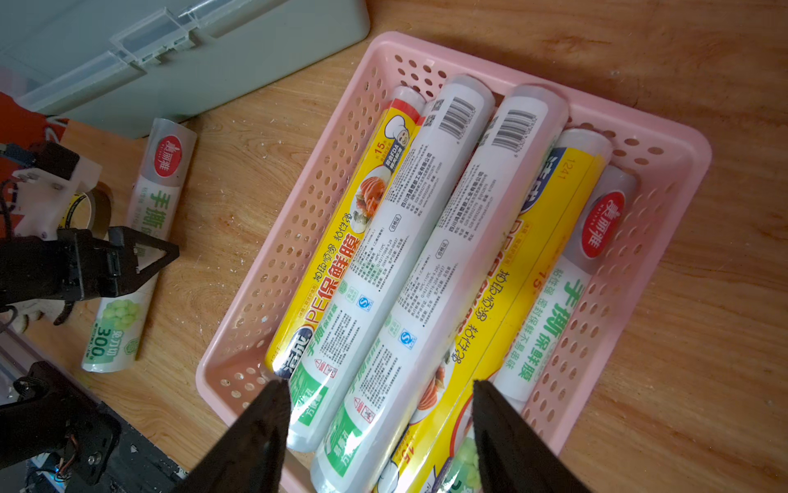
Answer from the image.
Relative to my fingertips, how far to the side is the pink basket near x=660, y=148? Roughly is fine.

0.19 meters to the right, approximately.

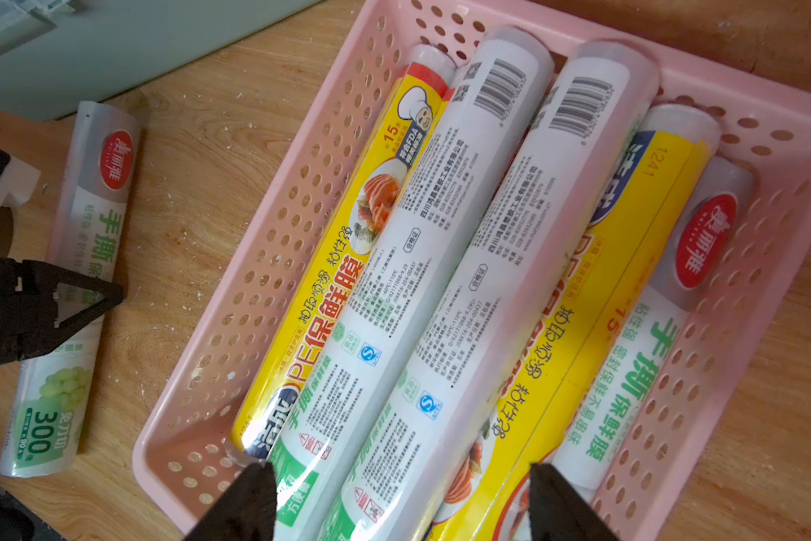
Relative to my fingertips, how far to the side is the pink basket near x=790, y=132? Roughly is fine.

0.18 meters to the right, approximately.

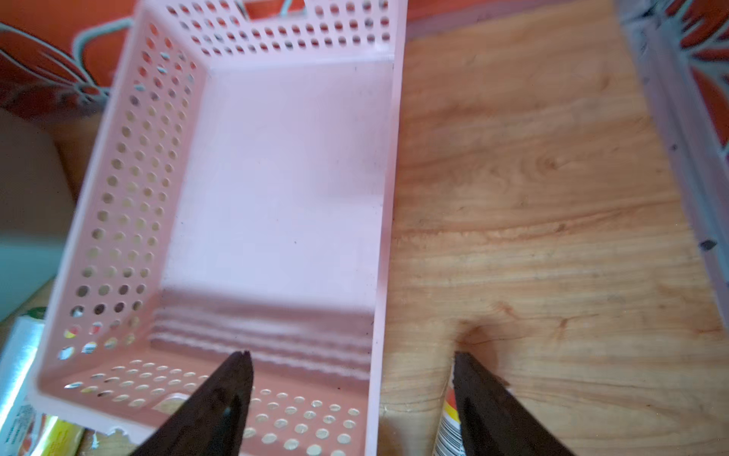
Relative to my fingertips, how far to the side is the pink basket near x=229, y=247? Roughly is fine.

0.14 meters to the left, approximately.

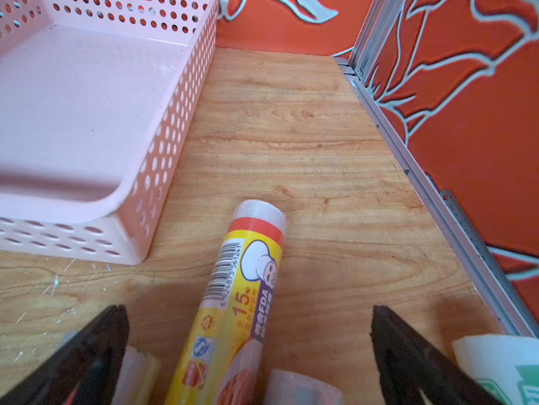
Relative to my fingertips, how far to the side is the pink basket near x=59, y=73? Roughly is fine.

0.23 meters to the left, approximately.

